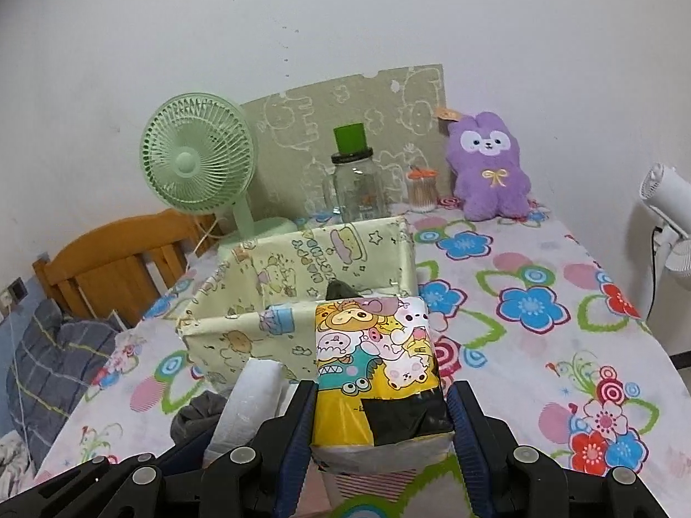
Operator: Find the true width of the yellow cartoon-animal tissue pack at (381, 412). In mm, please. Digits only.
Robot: 43
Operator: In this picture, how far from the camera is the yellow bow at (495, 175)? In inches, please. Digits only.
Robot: 20.3
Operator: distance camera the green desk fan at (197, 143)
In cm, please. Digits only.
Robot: 41.9
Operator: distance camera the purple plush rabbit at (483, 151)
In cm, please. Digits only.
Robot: 52.1
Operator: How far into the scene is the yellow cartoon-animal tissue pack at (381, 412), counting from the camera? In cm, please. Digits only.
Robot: 10.8
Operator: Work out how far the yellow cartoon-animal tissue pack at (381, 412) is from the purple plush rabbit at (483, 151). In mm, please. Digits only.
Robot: 537
